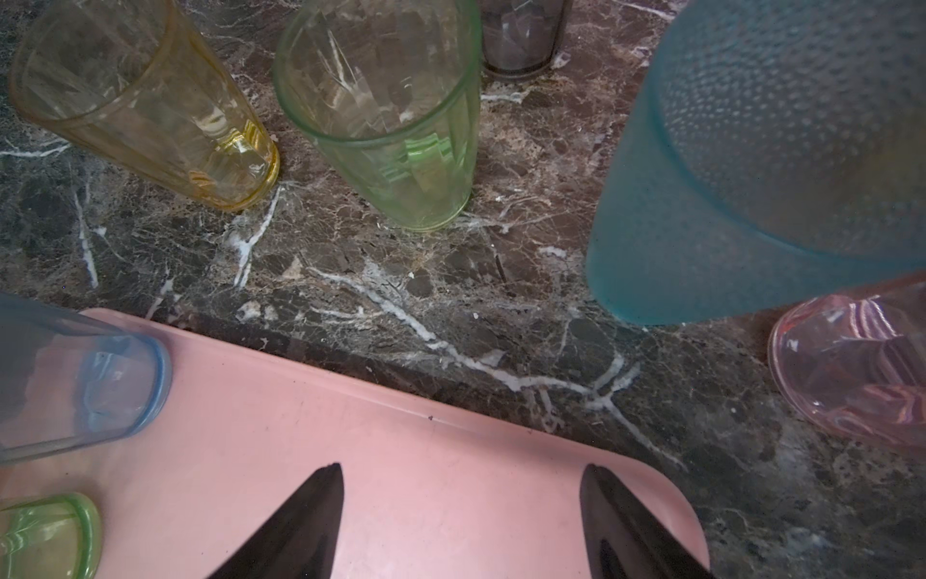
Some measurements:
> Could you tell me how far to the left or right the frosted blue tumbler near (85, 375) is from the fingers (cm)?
Approximately 18.0 cm to the left.
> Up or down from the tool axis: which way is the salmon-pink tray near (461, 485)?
Shift down.
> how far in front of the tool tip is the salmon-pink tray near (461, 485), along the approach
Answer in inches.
About 1.8 in along the axis.
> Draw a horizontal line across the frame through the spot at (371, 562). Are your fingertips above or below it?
In the frame, the fingertips are above the spot at (371, 562).
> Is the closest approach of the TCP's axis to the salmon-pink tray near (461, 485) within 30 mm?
Nope.
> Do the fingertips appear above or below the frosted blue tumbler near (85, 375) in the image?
In the image, the fingertips are below the frosted blue tumbler near (85, 375).
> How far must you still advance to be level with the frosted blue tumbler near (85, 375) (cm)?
Around 6.6 cm to go.
